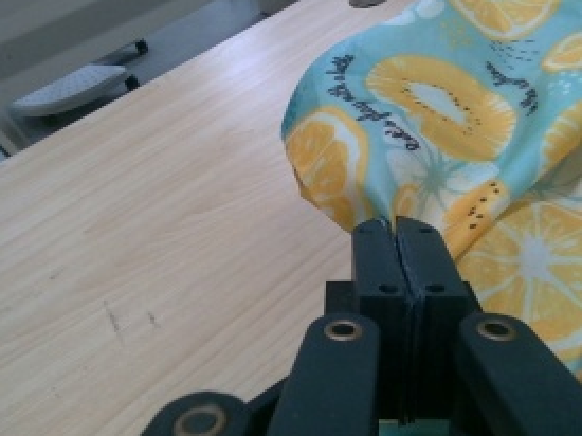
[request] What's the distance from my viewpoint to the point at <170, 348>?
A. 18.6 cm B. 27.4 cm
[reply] B
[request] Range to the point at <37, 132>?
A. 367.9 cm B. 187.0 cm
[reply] B
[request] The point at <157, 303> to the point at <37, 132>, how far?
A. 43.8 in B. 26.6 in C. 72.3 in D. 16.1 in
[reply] C
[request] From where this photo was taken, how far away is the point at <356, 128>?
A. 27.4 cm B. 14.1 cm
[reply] B
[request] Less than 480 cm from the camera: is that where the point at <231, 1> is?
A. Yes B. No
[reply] A
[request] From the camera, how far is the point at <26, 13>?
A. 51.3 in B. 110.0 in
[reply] A
